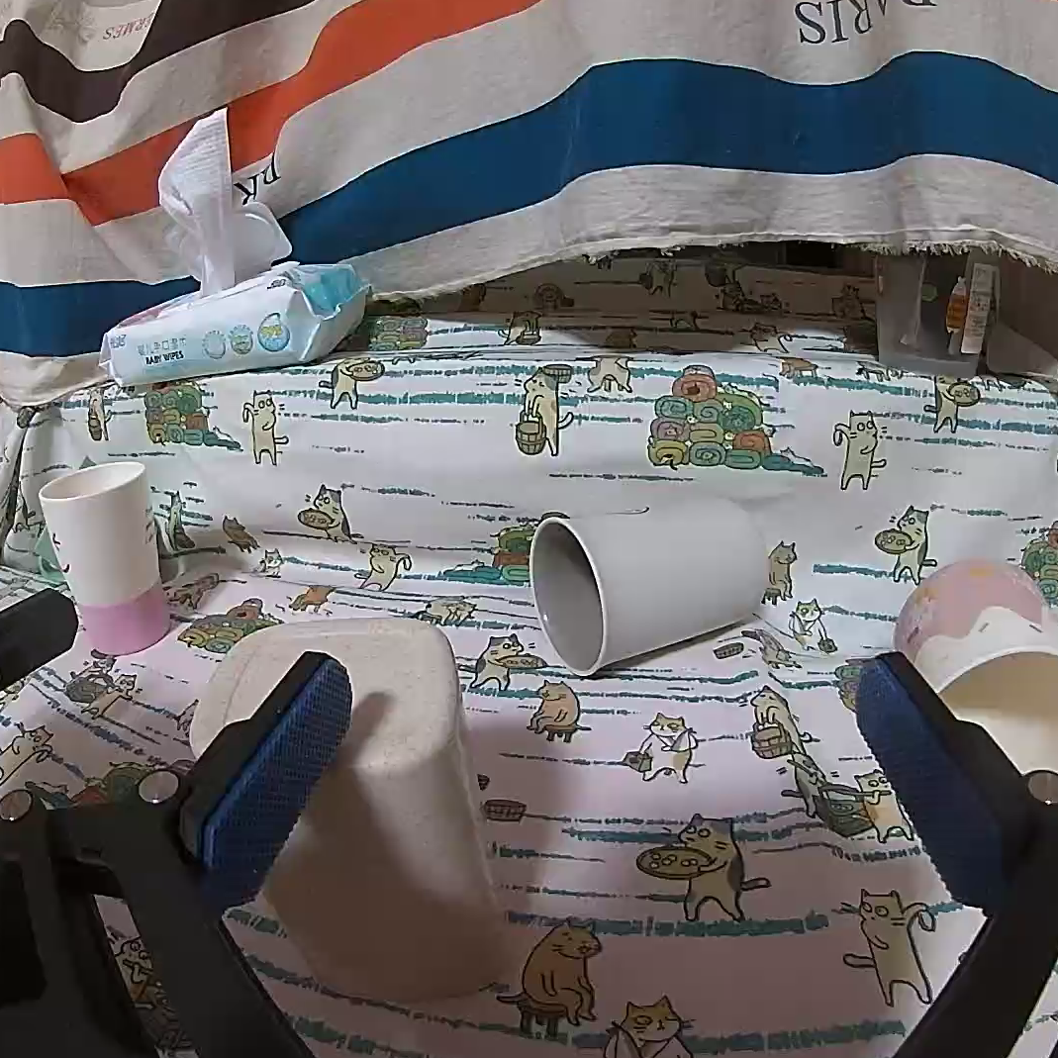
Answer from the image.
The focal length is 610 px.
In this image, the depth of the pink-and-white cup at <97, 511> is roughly 251 mm.
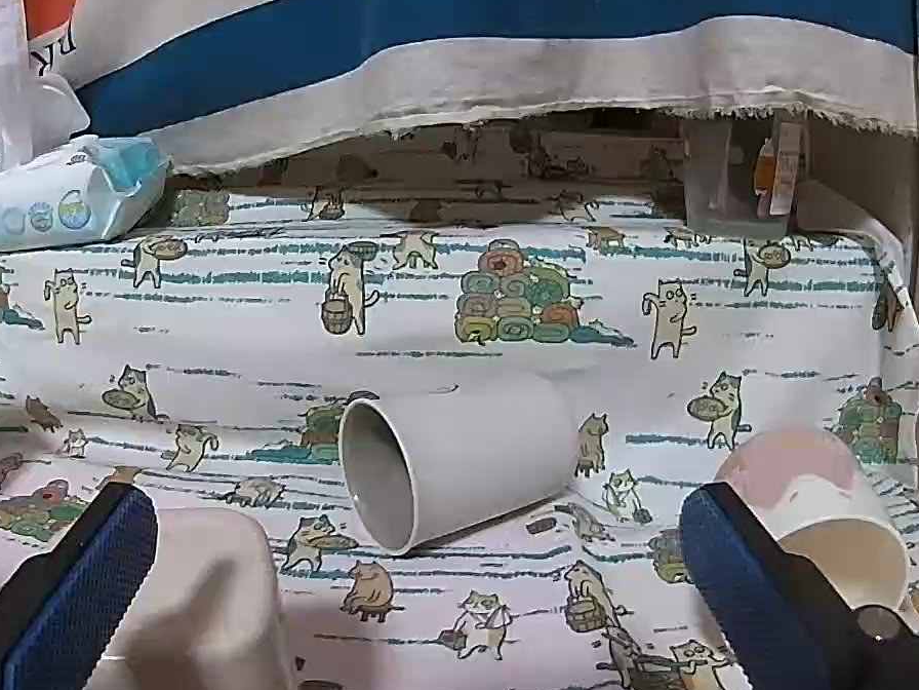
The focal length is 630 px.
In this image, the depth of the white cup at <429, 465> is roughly 282 mm.
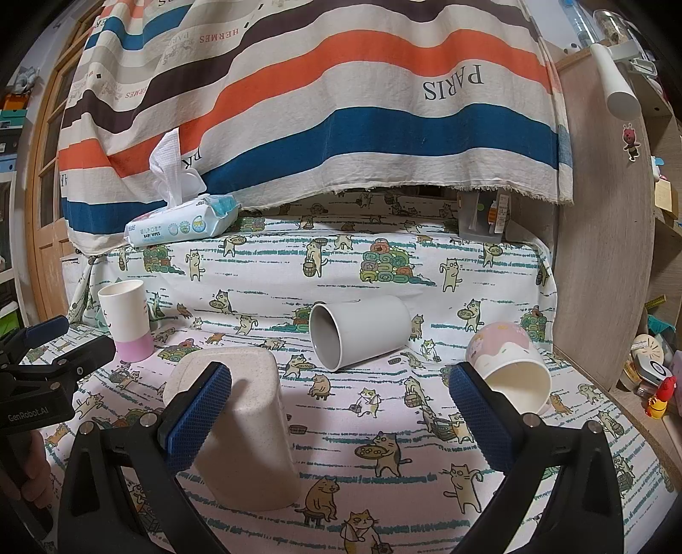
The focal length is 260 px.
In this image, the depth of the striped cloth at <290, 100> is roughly 327 mm.
